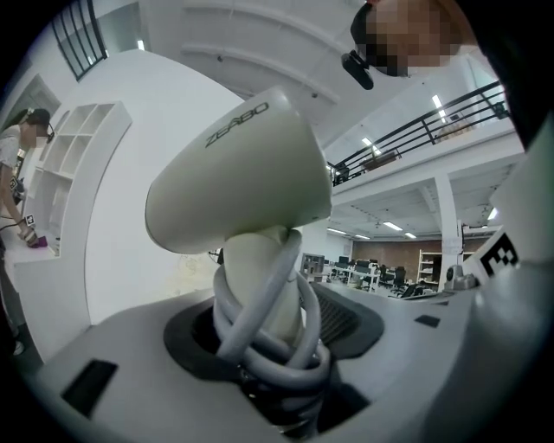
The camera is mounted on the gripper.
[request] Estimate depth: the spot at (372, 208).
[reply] 123.1 inches
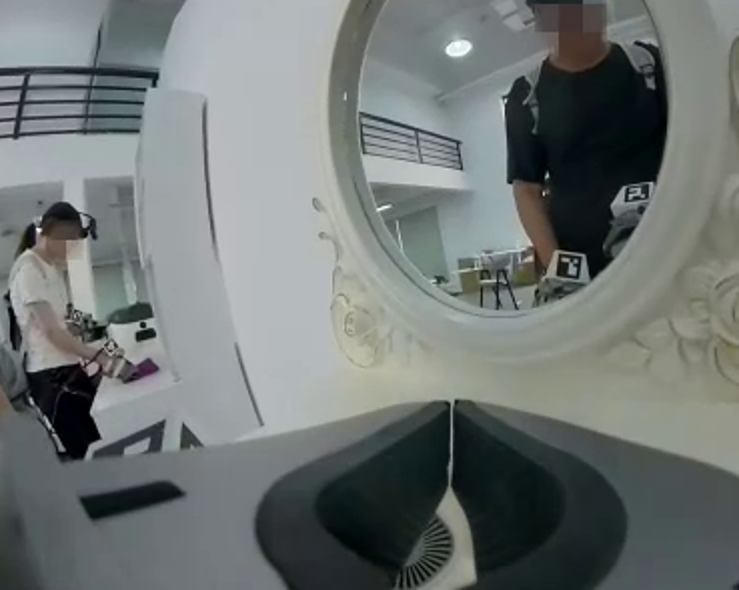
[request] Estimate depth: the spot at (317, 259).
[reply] 22.9 inches
